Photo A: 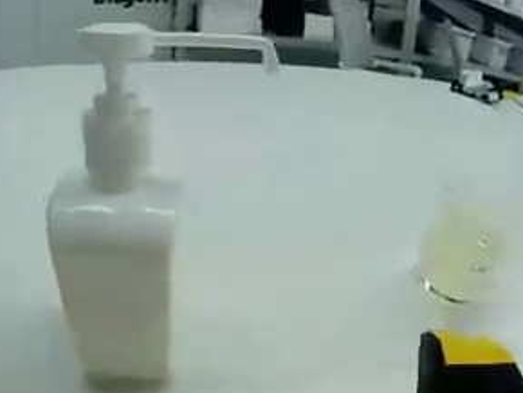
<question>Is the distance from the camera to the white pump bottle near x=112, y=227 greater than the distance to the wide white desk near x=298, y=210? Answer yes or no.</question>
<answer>No.</answer>
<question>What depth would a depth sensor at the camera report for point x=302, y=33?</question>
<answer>It's about 251.4 centimetres away.</answer>
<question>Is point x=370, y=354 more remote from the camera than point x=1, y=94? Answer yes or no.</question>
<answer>No.</answer>
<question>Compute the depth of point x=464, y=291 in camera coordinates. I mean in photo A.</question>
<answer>About 27.6 centimetres from the camera.</answer>
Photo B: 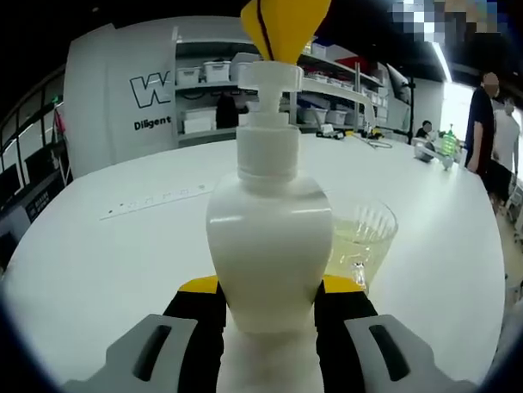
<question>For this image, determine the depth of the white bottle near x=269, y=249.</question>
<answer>I'd estimate 7.2 centimetres.</answer>
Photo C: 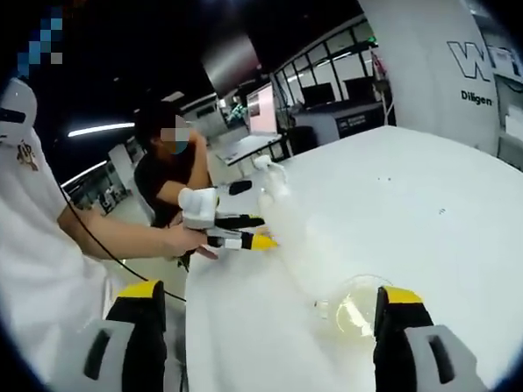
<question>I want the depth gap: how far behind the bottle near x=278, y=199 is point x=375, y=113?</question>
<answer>About 177.3 centimetres.</answer>
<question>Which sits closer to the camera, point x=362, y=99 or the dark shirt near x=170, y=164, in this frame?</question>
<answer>Closer: the dark shirt near x=170, y=164</answer>
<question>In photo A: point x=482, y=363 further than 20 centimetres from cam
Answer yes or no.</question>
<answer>No.</answer>
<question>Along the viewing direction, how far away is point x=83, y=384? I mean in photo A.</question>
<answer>19.1 centimetres.</answer>
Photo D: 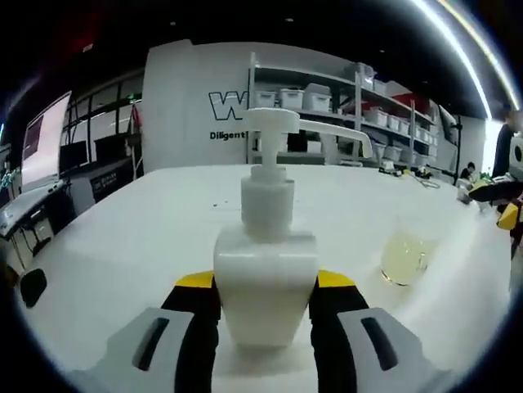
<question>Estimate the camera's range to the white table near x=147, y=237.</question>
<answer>The depth is 28.1 centimetres.</answer>
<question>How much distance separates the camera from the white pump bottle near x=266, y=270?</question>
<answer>That's 8.5 centimetres.</answer>
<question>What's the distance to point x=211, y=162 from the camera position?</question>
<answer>About 264.7 centimetres from the camera.</answer>
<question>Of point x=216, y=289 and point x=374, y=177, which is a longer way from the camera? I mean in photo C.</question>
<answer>point x=374, y=177</answer>
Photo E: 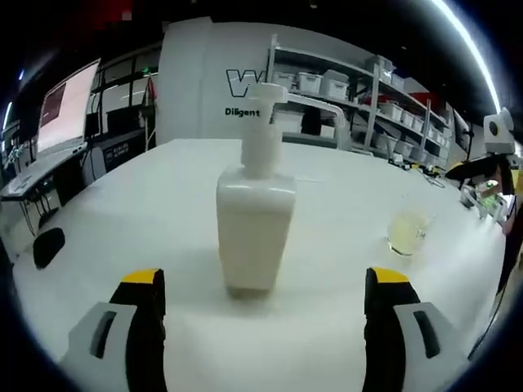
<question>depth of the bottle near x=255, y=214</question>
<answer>Maybe 12.5 centimetres.</answer>
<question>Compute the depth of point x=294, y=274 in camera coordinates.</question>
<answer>Maybe 19.6 centimetres.</answer>
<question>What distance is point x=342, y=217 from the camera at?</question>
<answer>Approximately 31.9 centimetres.</answer>
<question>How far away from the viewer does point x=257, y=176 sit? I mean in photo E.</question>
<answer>Estimated at 12.8 centimetres.</answer>
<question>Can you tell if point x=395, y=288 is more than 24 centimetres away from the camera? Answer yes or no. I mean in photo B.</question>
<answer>No.</answer>
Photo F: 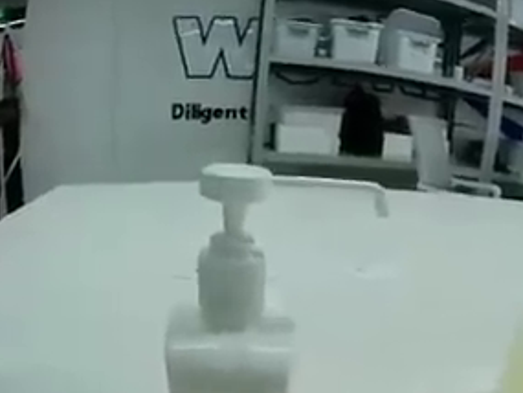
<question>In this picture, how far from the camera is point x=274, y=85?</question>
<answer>That's 277.8 centimetres.</answer>
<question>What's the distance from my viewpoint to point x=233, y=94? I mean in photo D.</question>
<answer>Maybe 234.2 centimetres.</answer>
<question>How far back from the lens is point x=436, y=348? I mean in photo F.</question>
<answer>Close to 34.7 centimetres.</answer>
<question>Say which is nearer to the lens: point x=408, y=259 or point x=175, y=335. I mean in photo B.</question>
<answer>The nearer one is point x=175, y=335.</answer>
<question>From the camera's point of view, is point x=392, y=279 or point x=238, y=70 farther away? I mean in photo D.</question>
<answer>Probably point x=238, y=70.</answer>
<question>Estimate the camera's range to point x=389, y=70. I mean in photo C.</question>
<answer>Approximately 170.6 centimetres.</answer>
